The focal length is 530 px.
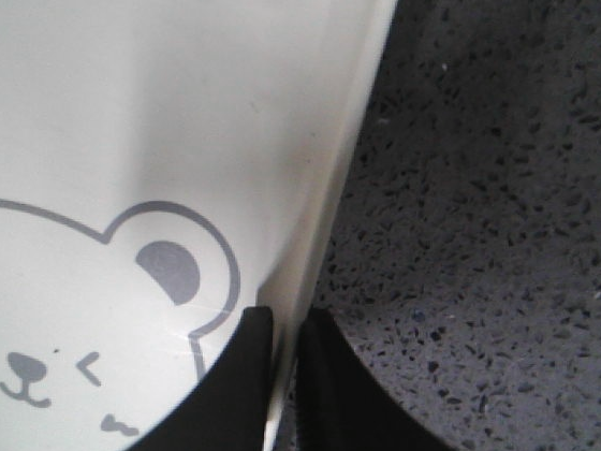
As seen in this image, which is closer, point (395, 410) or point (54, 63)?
point (395, 410)

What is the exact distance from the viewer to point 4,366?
156 mm

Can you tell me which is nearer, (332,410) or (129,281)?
(332,410)

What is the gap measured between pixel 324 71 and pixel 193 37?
1.37 inches

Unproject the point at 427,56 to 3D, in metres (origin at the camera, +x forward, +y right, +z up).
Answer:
(0.124, 0.029, 0.039)

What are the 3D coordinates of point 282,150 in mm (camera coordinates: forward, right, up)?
(130, -4, 18)

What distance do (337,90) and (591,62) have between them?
0.057m

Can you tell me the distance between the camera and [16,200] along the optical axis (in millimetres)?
143

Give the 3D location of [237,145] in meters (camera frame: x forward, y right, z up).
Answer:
(0.132, -0.015, 0.020)

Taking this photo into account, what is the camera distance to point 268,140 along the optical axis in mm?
131

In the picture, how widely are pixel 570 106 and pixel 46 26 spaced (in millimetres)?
126

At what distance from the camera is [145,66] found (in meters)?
0.130

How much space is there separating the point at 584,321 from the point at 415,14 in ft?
0.270

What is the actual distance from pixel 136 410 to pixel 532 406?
4.14 inches

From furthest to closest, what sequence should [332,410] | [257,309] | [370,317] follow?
[370,317] → [257,309] → [332,410]

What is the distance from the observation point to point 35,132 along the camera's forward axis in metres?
0.137

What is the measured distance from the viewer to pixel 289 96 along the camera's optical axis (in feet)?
0.399

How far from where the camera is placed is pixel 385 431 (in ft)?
0.238

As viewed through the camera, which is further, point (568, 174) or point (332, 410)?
point (568, 174)

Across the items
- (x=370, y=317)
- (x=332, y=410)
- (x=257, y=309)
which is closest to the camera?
(x=332, y=410)

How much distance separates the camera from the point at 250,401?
0.080 meters

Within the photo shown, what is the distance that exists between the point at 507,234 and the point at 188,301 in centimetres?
8.2

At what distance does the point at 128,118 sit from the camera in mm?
133
